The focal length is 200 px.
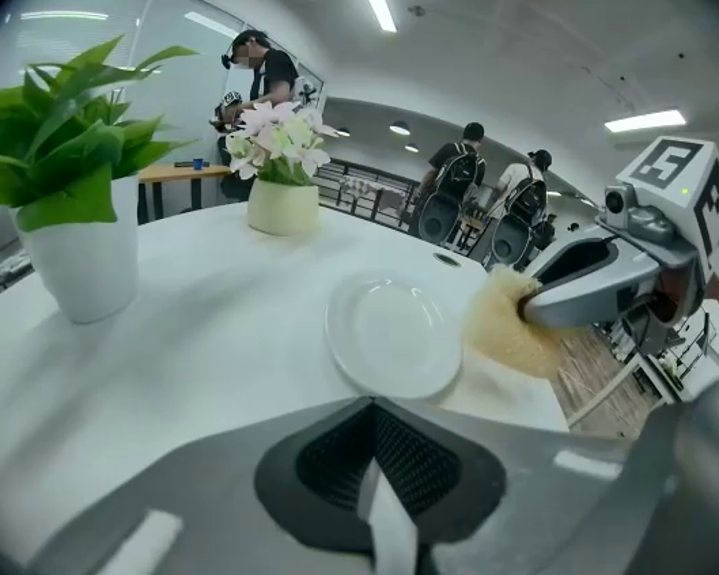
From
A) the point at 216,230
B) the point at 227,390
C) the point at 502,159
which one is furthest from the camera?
the point at 502,159

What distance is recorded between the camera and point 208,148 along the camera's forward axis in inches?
62.06

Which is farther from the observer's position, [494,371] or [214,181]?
[214,181]

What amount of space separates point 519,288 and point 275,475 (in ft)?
0.527

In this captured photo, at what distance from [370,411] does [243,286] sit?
155 mm

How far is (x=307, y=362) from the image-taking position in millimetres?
129

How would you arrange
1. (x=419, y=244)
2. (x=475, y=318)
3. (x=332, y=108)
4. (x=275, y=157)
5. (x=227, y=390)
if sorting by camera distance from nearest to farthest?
(x=227, y=390)
(x=475, y=318)
(x=275, y=157)
(x=419, y=244)
(x=332, y=108)

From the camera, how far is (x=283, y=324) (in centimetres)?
15.2

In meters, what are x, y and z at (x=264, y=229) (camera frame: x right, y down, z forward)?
(-0.145, -0.090, 0.294)

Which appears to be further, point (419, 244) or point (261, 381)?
point (419, 244)

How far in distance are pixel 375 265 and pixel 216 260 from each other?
0.202m

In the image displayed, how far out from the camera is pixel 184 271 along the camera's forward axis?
171 millimetres

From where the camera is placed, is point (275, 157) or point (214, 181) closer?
point (275, 157)

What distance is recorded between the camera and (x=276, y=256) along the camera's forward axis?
243 mm

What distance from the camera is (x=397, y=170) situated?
3293mm

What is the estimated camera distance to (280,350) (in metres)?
0.131

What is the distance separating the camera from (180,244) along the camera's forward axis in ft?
0.691

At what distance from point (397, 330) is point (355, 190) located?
2.677 metres

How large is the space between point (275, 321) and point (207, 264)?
4.56 inches

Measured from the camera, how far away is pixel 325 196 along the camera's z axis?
3519 mm

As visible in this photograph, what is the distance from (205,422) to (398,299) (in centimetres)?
19.2

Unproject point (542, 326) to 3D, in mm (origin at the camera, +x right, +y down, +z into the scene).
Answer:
(131, 27, 114)

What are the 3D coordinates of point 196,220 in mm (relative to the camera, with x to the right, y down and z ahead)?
(-267, -111, 281)
